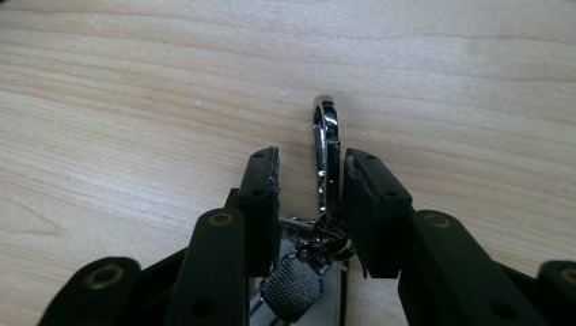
Input: Identify the knurled knob and give its position relative to the camera as x, y, z in cm, using the axes x right, y down, z forward.
Output: (0.1, 3.6, 8.0)
Input: Estimate the camera-relative 3D coordinates of the slim snap hook. Units: cm. Axes: x right, y down, z forward.
Output: (1.2, -0.5, 9.0)
